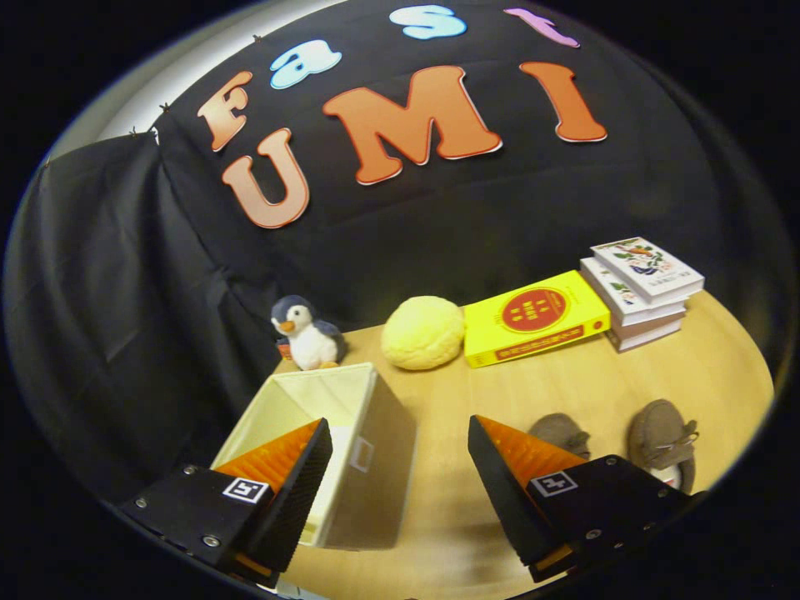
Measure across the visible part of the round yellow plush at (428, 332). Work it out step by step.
Actual size ≈ 14.8 cm
Opposite edges: (382, 332), (463, 332)
Apparent size = 463 - 382 = 81 px
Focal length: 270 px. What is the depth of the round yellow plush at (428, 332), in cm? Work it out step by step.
Distance = focal length * actual size / apparent size = 270 * 14.8 / 81 = 49.3 cm
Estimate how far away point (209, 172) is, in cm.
68.2
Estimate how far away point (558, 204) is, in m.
0.534
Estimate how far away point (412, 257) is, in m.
0.702
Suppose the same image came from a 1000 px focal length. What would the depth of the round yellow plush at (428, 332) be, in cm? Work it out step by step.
Distance = focal length * actual size / apparent size = 1000 * 14.8 / 81 = 182.7 cm
